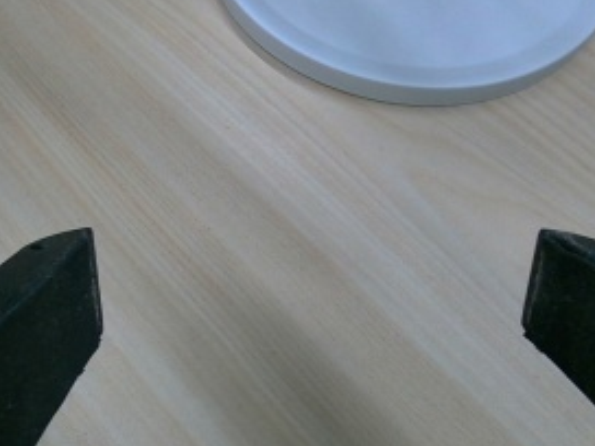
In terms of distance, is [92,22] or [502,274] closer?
[502,274]

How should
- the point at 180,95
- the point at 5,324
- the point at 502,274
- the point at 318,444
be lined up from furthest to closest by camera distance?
the point at 180,95 → the point at 502,274 → the point at 318,444 → the point at 5,324

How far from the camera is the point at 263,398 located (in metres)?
0.17

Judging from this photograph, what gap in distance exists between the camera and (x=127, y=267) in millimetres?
183

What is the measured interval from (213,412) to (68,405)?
0.05m

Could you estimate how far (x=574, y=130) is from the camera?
0.22 m

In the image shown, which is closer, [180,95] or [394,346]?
[394,346]

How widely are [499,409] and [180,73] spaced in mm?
190

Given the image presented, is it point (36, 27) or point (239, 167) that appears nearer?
point (239, 167)

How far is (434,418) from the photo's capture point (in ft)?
0.56

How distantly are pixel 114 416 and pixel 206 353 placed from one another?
3.8cm

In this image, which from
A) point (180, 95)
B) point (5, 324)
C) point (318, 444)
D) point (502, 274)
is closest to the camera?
point (5, 324)

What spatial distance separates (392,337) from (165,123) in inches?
5.14

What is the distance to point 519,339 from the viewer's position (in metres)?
0.18

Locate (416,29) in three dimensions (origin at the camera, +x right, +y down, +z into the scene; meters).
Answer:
(0.055, -0.089, 0.220)

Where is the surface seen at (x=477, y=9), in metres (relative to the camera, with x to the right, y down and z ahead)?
(0.085, -0.101, 0.227)

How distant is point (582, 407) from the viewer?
0.577 feet

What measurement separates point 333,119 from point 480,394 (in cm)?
12.5

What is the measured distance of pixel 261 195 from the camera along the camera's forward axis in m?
0.20

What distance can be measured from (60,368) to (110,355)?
0.10m

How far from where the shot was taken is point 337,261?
0.19 metres

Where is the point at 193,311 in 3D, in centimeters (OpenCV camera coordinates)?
(-3.9, 3.4, 17.8)

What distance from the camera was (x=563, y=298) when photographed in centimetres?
8.6
